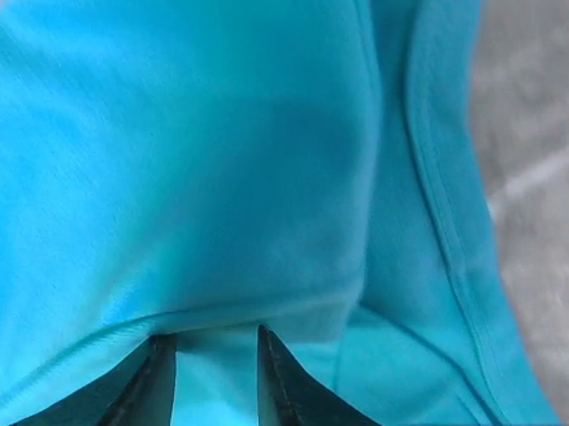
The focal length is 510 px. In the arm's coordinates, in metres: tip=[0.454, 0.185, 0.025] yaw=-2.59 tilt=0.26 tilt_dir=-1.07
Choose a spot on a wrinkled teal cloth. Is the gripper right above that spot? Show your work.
Wrinkled teal cloth: at (200, 153)
Spot straight below the gripper: (214, 340)
Gap right in the image ≈ -0.002 m
Gap up in the image ≈ 0.056 m
Image right, in the arm's axes = (cos(yaw), sin(yaw)) = (cos(-2.59), sin(-2.59)) = (-0.852, -0.524)
Image up, in the arm's axes = (-sin(yaw), cos(yaw)) = (0.524, -0.852)
Move = gap right × image right + gap up × image up = -0.002 × (-0.852, -0.524) + 0.056 × (0.524, -0.852) = (0.031, -0.047) m
Goal = tip + move = (0.454, 0.185) + (0.031, -0.047) = (0.485, 0.138) m
Distance to move = √(0.031² + (-0.047)²) = 0.056 m
Lined up (within 0.02 m)? 0.056 ≥ 0.02, so no
